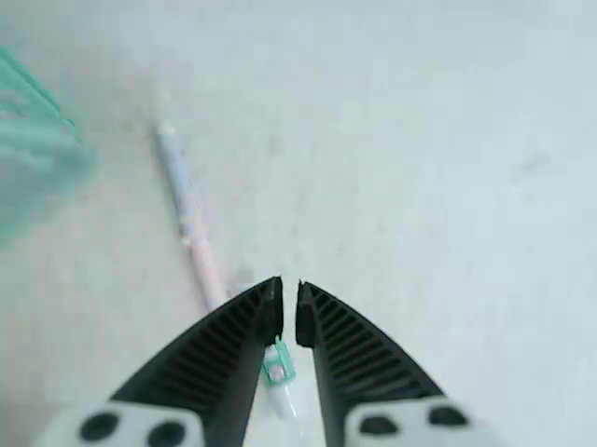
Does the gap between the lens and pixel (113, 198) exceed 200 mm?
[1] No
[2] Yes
[2]
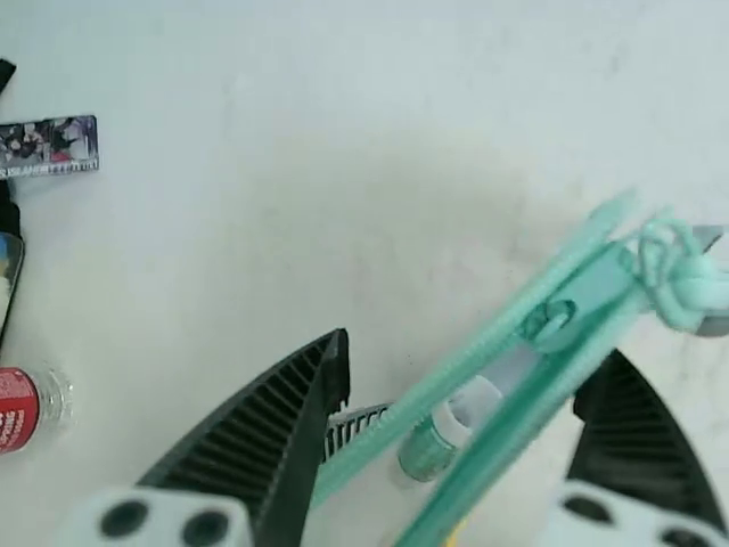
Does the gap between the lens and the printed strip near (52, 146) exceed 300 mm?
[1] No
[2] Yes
[2]
